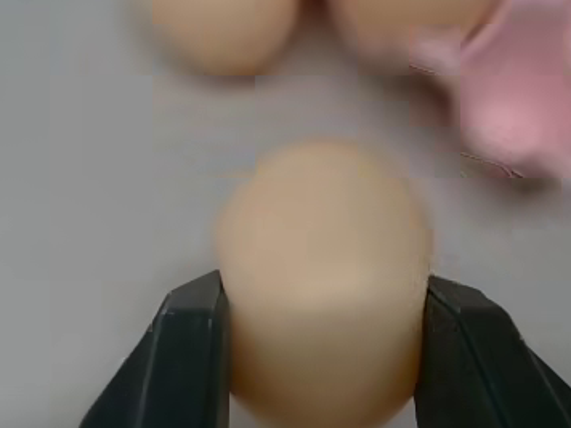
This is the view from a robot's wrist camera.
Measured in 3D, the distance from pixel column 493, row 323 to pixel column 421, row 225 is 2.0 centimeters.
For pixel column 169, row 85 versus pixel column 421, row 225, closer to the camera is pixel column 421, row 225.
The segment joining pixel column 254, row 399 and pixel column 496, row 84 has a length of 12.6 centimeters.
